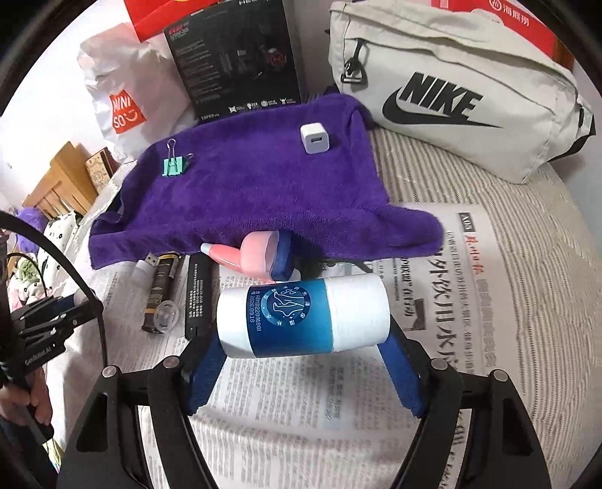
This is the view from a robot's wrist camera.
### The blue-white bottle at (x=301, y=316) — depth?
approx. 9.2 cm

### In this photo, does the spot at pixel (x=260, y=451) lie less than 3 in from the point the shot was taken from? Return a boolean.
false

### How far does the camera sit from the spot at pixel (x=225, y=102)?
approx. 33.5 cm

